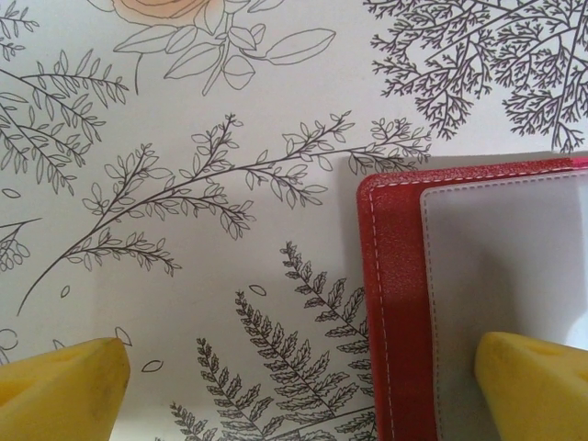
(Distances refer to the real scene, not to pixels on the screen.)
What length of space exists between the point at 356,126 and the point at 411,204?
0.088 feet

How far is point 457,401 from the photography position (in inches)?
3.85

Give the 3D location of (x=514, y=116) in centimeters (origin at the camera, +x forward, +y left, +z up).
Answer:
(9.8, -6.0, 2.9)

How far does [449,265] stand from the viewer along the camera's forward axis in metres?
0.10

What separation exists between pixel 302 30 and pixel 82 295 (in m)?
0.10

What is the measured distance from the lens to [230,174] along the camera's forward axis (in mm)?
103

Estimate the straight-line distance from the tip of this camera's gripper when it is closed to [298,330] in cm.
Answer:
0.9

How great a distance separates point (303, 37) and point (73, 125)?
7.3 cm

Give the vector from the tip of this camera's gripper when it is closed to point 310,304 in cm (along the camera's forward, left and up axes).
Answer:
(0.8, -0.2, 1.1)

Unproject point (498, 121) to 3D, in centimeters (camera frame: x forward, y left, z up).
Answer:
(9.8, -5.6, 2.8)

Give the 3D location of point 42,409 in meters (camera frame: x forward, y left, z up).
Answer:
(0.068, 0.049, -0.036)

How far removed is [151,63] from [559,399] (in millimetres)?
129

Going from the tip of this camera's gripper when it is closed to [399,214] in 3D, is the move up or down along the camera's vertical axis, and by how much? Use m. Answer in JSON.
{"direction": "up", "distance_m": 0.036}

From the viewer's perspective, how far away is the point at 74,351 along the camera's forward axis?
8.1 cm

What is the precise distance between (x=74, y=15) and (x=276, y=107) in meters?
0.07

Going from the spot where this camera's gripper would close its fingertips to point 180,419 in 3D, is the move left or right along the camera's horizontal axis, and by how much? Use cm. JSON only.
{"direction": "left", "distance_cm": 3.6}

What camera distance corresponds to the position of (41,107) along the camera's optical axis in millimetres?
106

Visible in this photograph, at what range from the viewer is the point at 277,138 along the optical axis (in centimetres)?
10.2

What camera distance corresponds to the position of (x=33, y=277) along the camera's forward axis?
0.11m

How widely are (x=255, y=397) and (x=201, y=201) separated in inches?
2.31

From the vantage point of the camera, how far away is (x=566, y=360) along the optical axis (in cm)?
7.6

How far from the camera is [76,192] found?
0.347ft
